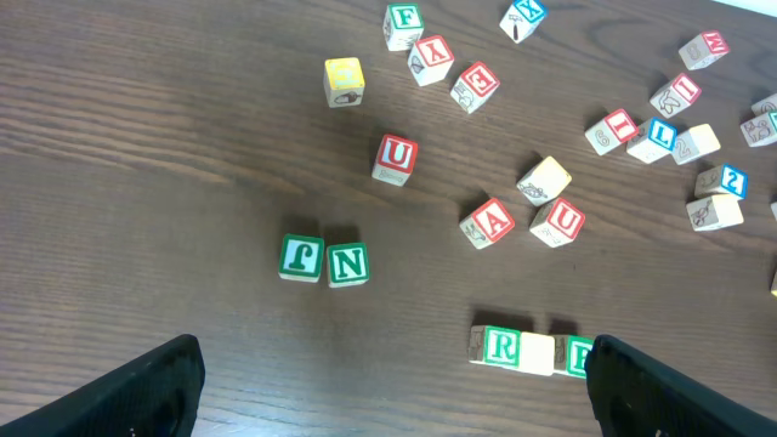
**Question:** Please estimate the fingertips' distance from the red-lettered cube at (487,225). Report lengths in centimeters. Format: JSON
**Answer:** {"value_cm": 25.1}

**Question:** How far to the left or right of where the gripper is pointing is the skewed yellow cube at (344,78) in centimeters? Format: JSON Count left as positive.
**Answer:** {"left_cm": 4.1}

**Question:** remaining fingertip advance to the skewed yellow cube at (344,78) in centimeters? Format: JSON
**Answer:** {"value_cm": 28.9}

